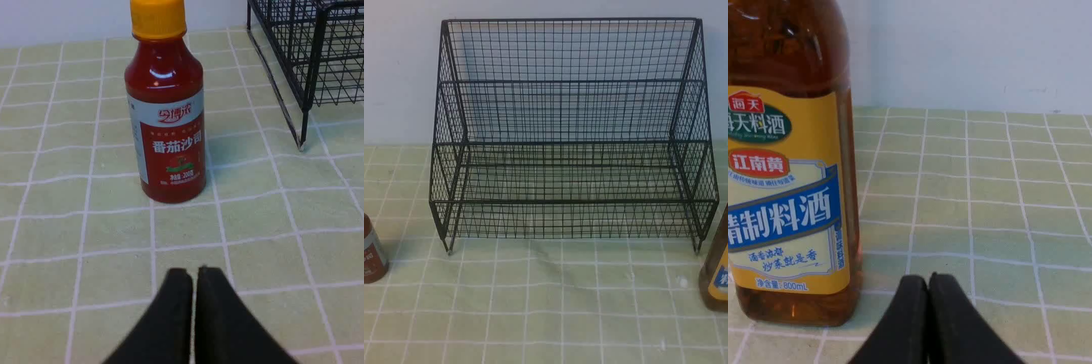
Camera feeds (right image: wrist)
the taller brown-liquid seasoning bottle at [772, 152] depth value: 8.9in
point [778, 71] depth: 8.0in
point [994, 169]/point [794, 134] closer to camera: Point [794, 134]
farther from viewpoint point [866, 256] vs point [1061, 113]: Point [1061, 113]
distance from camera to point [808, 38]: 7.8in
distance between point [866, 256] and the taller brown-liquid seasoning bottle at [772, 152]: 6.0in
